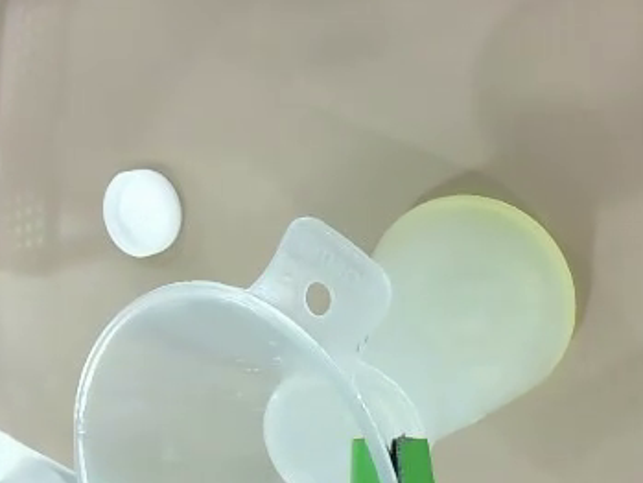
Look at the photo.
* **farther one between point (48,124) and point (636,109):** Point (48,124).
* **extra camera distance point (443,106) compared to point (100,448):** 0.148 meters.
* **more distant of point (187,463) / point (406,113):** Point (406,113).
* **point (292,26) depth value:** 0.342 meters.
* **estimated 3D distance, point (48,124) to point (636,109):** 0.369 meters.
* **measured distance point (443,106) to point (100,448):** 0.225 meters.
